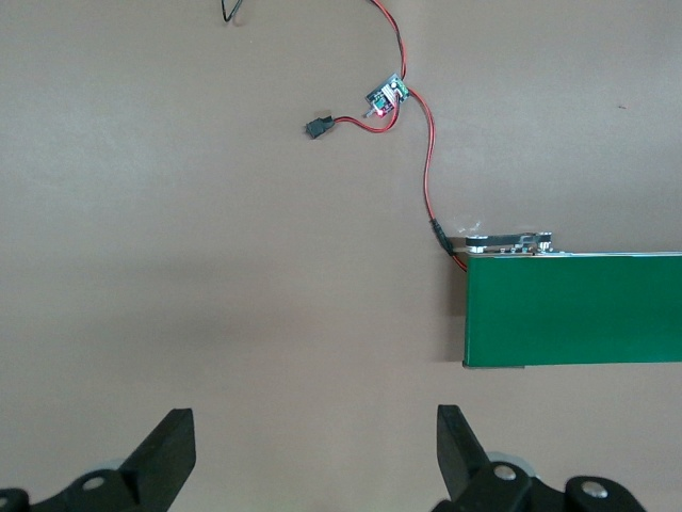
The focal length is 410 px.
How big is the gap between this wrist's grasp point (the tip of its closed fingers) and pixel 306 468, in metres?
0.566

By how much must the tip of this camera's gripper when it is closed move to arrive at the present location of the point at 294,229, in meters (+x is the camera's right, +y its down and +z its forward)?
(-0.061, -0.106, 0.428)

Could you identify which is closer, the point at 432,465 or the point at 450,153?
the point at 450,153

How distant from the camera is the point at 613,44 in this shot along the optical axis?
1.805 feet

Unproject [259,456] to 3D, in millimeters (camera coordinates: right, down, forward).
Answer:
(-135, 311, 654)

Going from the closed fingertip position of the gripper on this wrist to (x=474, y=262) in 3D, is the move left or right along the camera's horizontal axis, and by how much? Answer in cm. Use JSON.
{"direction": "right", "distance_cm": 17.9}

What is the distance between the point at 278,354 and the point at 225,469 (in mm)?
217

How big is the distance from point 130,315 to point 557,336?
0.607 meters

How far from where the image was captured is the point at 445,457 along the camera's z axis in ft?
0.457

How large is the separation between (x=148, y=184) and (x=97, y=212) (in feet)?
0.285

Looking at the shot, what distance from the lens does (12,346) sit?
0.619m

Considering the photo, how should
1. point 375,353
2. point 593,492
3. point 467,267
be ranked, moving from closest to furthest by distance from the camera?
point 593,492, point 467,267, point 375,353

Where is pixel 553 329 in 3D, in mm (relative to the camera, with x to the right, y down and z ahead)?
(277, 91, 544)

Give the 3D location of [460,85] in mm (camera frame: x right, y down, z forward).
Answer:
(158, -237, 559)

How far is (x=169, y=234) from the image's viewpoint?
592mm

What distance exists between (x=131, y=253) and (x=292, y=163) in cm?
26.8

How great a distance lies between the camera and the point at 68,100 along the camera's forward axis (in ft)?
1.836

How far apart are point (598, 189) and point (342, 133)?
0.372 meters

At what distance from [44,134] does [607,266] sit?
30.71 inches

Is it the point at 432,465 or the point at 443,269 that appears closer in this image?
the point at 443,269

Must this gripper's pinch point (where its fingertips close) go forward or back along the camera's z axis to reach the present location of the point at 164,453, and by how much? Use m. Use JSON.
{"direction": "back", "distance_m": 0.040}

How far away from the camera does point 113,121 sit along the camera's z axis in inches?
22.24

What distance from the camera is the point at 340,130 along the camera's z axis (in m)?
0.568

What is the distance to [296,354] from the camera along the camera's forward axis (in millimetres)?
624

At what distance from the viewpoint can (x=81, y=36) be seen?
54.6 cm

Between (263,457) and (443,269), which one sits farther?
(263,457)

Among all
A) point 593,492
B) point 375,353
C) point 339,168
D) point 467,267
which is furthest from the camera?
point 375,353
